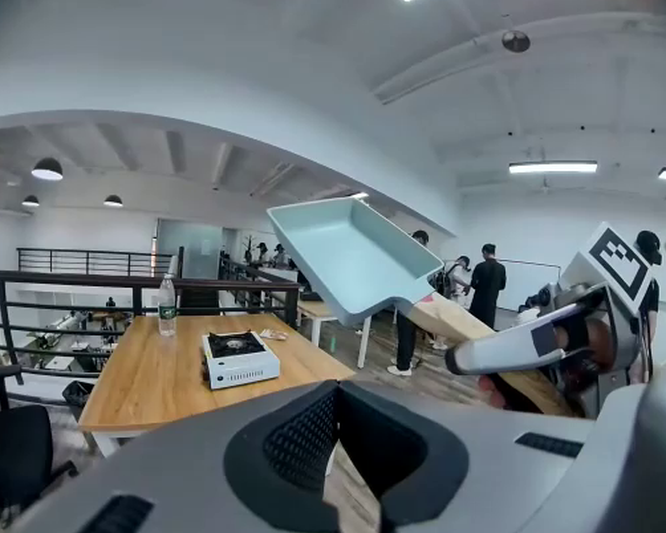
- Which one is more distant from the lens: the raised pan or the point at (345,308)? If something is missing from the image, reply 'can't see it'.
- The raised pan.
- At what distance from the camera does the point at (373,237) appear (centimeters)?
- 32.0 centimetres.
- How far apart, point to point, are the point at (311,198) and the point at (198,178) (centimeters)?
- 347.1 centimetres.
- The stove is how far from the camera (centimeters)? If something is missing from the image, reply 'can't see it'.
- 66.3 centimetres.
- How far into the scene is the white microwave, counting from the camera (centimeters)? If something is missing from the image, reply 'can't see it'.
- can't see it
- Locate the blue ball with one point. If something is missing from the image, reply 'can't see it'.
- can't see it
